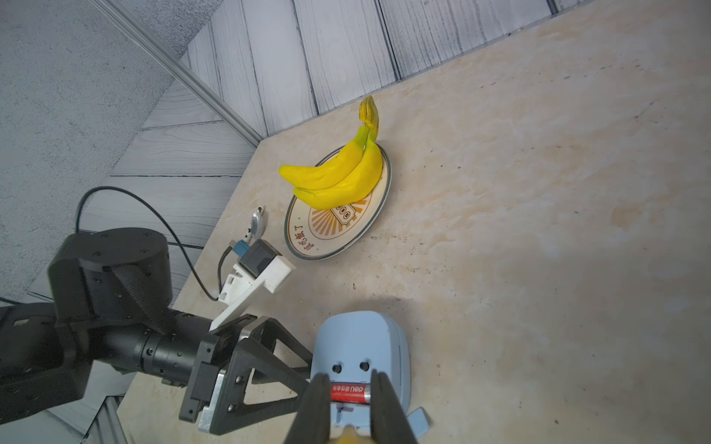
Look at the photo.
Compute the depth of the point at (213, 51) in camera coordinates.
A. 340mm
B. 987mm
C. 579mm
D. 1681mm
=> C.
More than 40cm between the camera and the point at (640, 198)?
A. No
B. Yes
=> A.
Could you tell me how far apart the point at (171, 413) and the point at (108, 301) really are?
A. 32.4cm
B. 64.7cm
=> A.
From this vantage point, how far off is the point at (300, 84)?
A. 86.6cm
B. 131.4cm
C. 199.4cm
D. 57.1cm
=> D.
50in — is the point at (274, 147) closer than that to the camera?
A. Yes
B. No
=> A.
